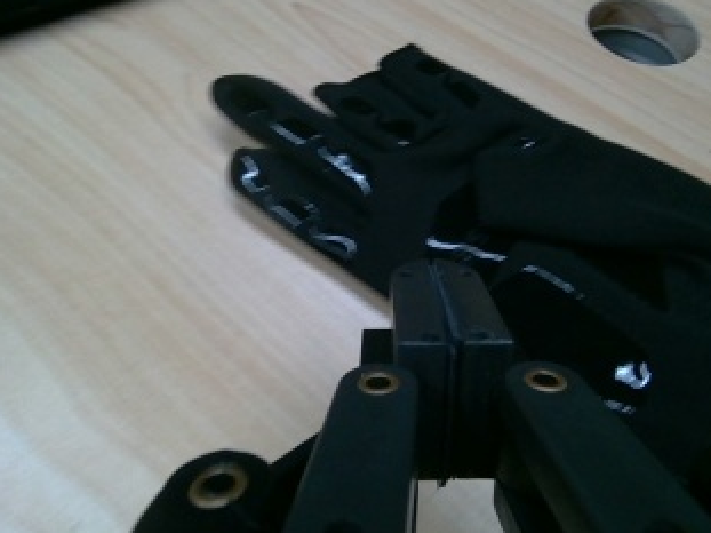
Q1. What's the distance to the spot at pixel column 58, row 90 from the camera position?
A1. 20.4 centimetres.

Q2. So which is further, the spot at pixel column 444, row 312 or the spot at pixel column 618, row 394?
A2. The spot at pixel column 618, row 394.

Q3. In this picture, how far from the camera is the spot at pixel column 344, row 325?
A3. 15.0 centimetres.

